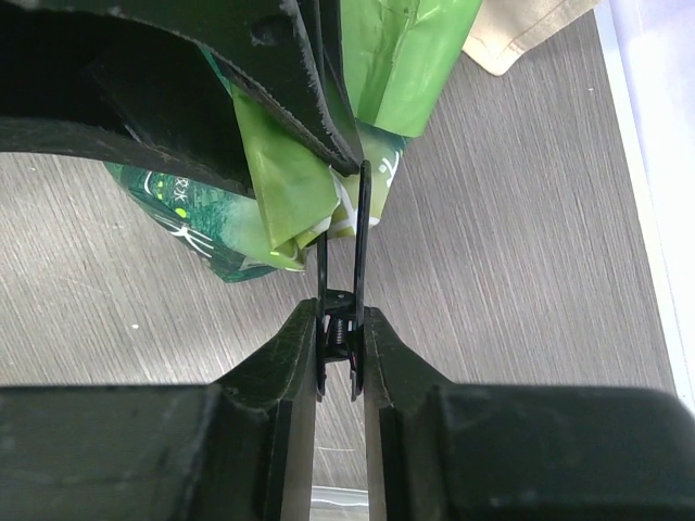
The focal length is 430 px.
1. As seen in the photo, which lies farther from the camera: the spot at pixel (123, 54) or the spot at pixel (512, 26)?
spot at pixel (512, 26)
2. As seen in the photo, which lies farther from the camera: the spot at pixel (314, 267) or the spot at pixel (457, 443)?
spot at pixel (314, 267)
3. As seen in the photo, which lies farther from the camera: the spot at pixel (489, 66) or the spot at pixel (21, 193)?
spot at pixel (489, 66)
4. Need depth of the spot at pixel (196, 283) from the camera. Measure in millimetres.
284
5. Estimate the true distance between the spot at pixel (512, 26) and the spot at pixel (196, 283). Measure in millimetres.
284
